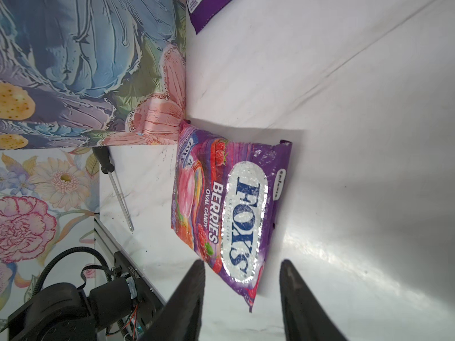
[request] If someone slid the purple-pink pouch at (206, 12) over to the berry pouch at (229, 175), would it travel up or down in the frame?
[reply] down
[request] Horizontally, is the gripper to the left or right of the purple-pink pouch at (206, 12) in the frame?
[reply] right
[request] Will moving the gripper forward by 15 cm overshoot the berry pouch at (229, 175) at the fingertips? Reply YES or NO.
[reply] YES
